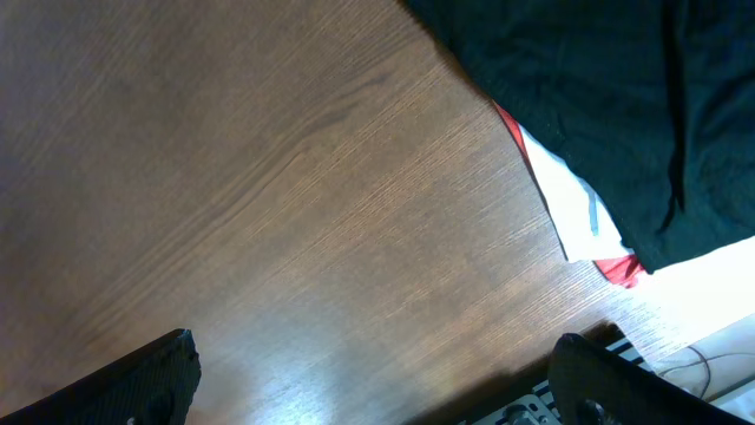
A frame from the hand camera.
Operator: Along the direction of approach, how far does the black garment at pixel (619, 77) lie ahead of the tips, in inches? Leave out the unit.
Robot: 9.3
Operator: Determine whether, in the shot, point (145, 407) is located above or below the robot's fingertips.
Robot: below
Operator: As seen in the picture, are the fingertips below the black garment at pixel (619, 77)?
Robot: yes
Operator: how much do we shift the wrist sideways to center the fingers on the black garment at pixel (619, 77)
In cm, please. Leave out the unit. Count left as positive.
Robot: -18.6
